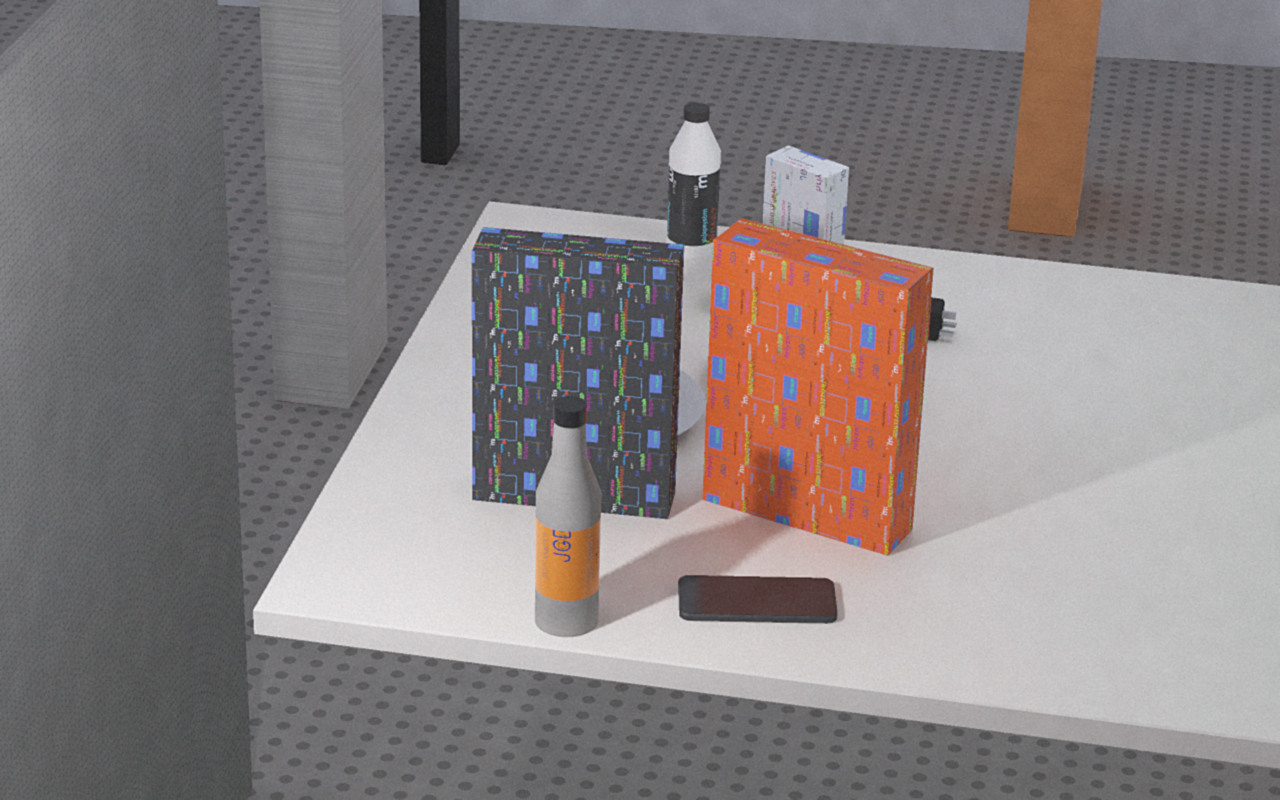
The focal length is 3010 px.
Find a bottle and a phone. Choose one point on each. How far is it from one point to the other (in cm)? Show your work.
Bottle: pixel (568, 529), depth ≈ 273.7 cm
Phone: pixel (757, 599), depth ≈ 284.5 cm
Gap across the image ≈ 19.0 cm
Depth gap = 284.5 − 273.7 = 10.8 cm
Distance = √(gap across the image² + depth gap²) = √(19.0² + 10.8²) = 21.9 cm
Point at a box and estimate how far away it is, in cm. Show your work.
Position in the image: (581, 347)
Edges: (472, 369), (679, 377)
Apparent span = √((679 − 472)² + (377 − 369)²) = 207 px
True span ≈ 20.5 cm
Distance = focal length × true span ÷ apparent span = 3010 × 20.5 ÷ 207 = 298.1 cm
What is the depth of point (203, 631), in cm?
382.7
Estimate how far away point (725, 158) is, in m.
6.053
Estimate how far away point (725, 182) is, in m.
5.951
